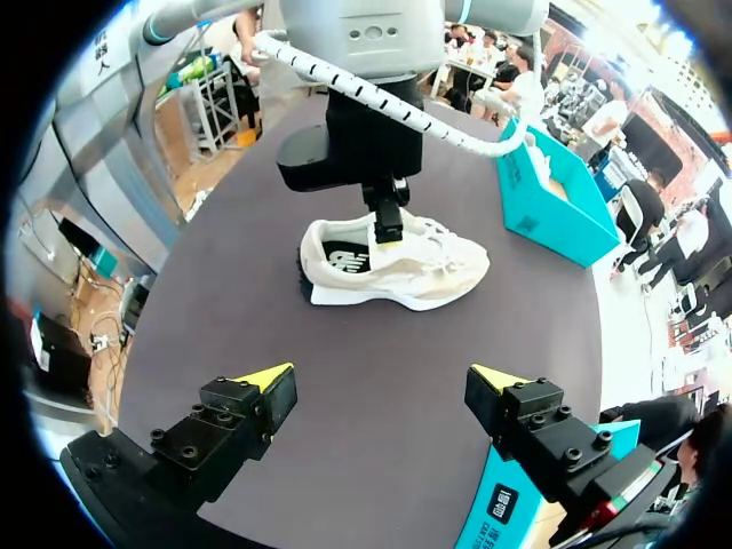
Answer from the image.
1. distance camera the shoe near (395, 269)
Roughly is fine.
The shoe near (395, 269) has a depth from the camera of 29 cm.
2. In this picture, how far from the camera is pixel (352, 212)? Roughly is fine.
The distance from the camera to pixel (352, 212) comes out to 43 cm.
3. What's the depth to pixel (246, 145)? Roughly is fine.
Pixel (246, 145) lies at roughly 153 cm from the camera.
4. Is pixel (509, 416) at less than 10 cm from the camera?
yes
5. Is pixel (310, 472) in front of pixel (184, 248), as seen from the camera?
yes
